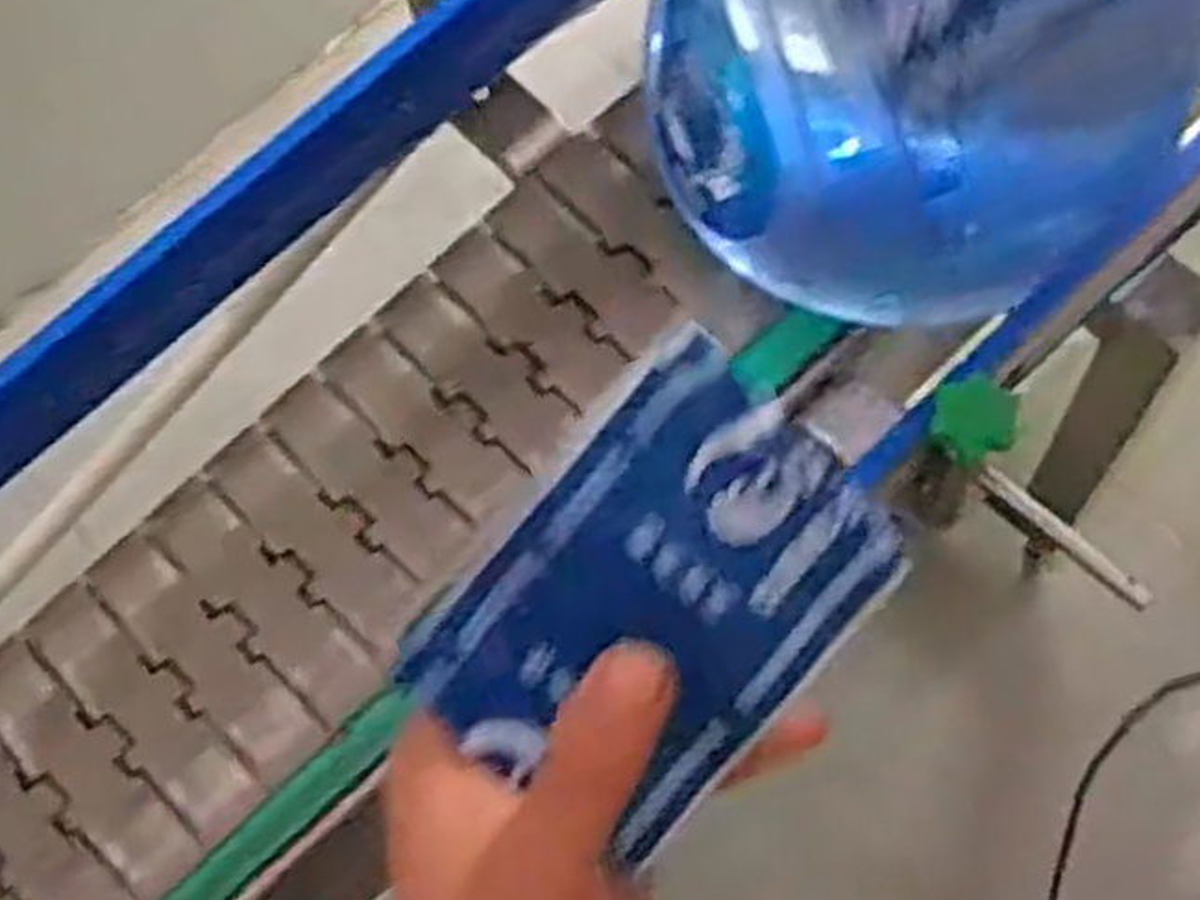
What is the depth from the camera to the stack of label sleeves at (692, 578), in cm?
30.6
